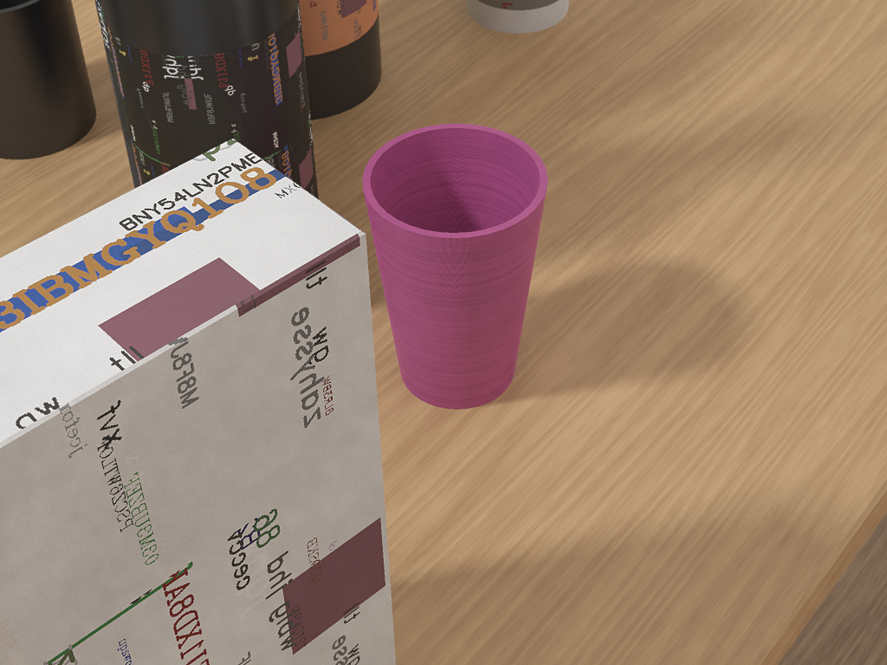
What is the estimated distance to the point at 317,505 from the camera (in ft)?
1.326

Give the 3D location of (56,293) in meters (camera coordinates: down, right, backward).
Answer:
(-0.009, -0.093, -0.340)

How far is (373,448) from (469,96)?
39.6 centimetres

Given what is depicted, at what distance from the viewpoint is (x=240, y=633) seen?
0.411m

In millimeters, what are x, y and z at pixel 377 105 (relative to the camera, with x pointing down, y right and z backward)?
(-123, -36, -765)

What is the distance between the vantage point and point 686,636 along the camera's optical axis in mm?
520

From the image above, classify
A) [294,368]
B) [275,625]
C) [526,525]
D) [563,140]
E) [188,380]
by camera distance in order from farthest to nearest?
[563,140] → [526,525] → [275,625] → [294,368] → [188,380]

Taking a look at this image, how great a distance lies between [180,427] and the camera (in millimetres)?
344

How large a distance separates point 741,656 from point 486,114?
1.141 feet

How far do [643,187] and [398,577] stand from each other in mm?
264

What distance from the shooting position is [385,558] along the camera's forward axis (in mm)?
447

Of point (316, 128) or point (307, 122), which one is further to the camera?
point (316, 128)

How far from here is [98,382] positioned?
0.318 m

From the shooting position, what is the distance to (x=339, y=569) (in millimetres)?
431

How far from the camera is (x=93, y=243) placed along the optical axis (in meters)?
0.353

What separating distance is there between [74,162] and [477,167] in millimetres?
254

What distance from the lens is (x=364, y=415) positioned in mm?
397

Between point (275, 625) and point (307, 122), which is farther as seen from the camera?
point (307, 122)

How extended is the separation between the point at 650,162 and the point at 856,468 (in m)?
0.215

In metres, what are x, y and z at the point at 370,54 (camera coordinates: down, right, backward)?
(-0.148, -0.039, -0.756)

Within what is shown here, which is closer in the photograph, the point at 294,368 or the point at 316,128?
the point at 294,368

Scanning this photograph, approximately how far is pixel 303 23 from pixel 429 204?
0.172 m

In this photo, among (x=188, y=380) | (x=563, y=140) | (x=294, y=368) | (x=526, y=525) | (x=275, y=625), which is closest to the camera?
(x=188, y=380)
